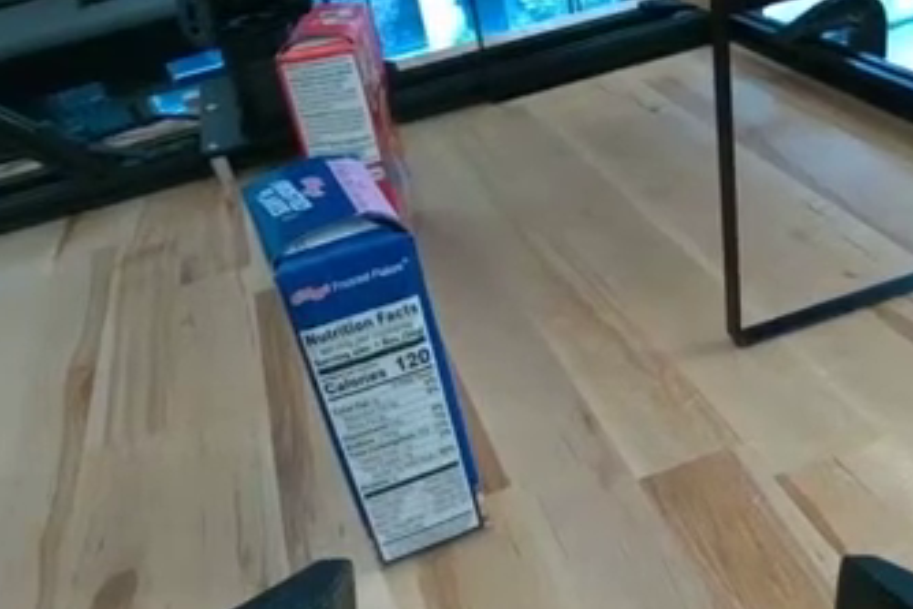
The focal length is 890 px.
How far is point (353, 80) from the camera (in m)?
0.44
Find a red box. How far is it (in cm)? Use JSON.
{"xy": [332, 55], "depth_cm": 43.3}
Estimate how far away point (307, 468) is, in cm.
37.3
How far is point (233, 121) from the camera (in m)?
0.69
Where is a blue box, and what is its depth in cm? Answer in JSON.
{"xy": [337, 244], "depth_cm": 24.8}
